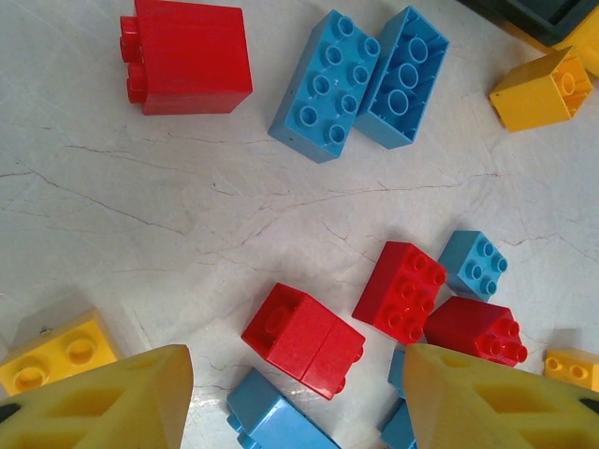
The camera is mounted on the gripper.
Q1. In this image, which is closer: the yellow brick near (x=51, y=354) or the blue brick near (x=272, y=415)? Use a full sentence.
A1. Depth-wise, of the yellow brick near (x=51, y=354) and the blue brick near (x=272, y=415), the nearer is the yellow brick.

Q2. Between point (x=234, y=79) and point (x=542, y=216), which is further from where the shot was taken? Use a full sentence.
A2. In terms of distance to the camera, between point (x=542, y=216) and point (x=234, y=79) the larger belongs to point (x=542, y=216).

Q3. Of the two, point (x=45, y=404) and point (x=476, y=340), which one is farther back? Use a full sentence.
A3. When point (x=45, y=404) and point (x=476, y=340) are compared by camera distance, the farther is point (x=476, y=340).

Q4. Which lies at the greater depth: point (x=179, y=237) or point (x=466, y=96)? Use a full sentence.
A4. Of point (x=179, y=237) and point (x=466, y=96), the camera is farther from point (x=466, y=96).

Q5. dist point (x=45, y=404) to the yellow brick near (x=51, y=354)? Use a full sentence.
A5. A straight line from point (x=45, y=404) to the yellow brick near (x=51, y=354) would be 72 millimetres long.

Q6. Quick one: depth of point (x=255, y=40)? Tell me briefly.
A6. The camera is separated from point (x=255, y=40) by 174 millimetres.

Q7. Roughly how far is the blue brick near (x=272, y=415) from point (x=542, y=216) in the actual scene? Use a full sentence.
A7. The real-world distance between the blue brick near (x=272, y=415) and point (x=542, y=216) is approximately 247 millimetres.

